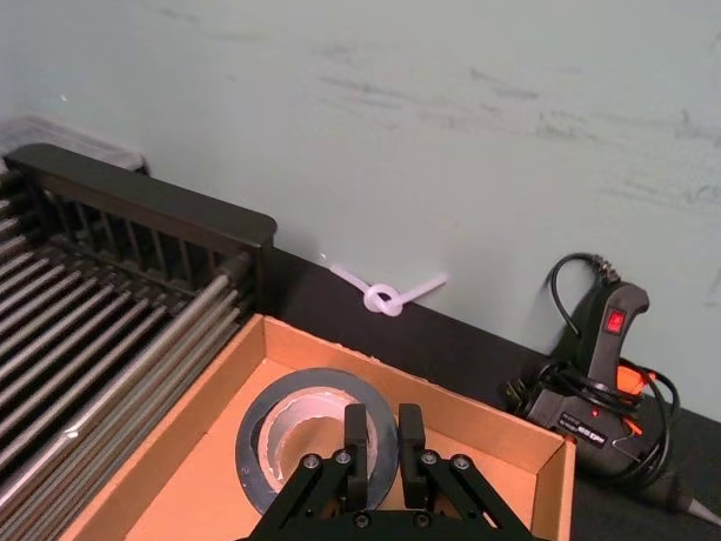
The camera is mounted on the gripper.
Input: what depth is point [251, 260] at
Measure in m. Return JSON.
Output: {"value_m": 0.282}
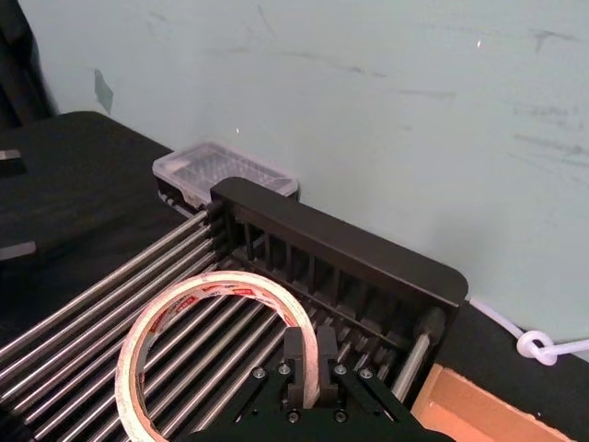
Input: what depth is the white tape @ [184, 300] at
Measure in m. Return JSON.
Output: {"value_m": 0.183}
